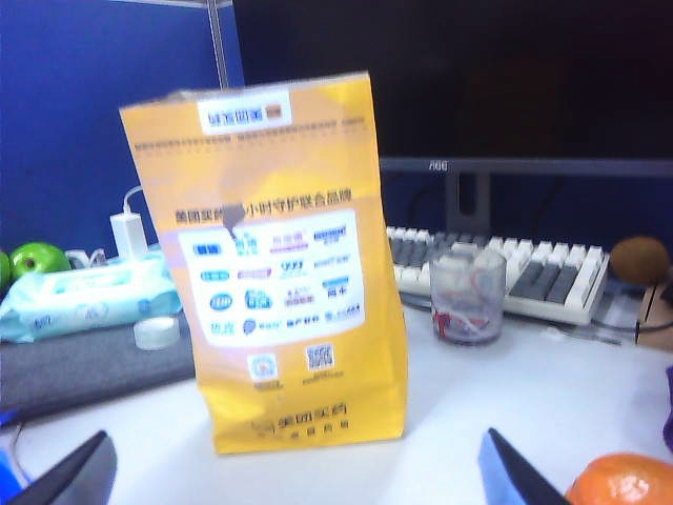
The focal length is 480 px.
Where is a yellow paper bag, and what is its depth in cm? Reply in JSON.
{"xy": [284, 263], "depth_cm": 31.0}
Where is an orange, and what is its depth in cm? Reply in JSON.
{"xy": [620, 479], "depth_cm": 24.4}
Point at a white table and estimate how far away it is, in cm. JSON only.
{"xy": [494, 401], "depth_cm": 42.3}
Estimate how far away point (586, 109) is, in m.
0.48
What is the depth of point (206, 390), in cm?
37.2
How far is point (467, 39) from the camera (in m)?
0.52
